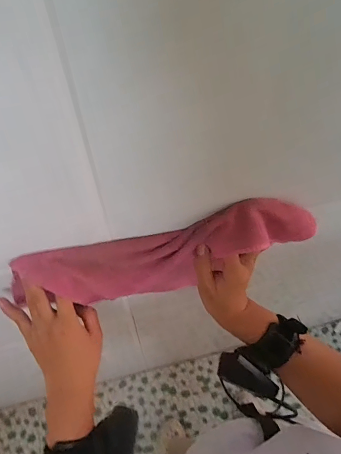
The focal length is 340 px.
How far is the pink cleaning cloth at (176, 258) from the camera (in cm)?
36.4
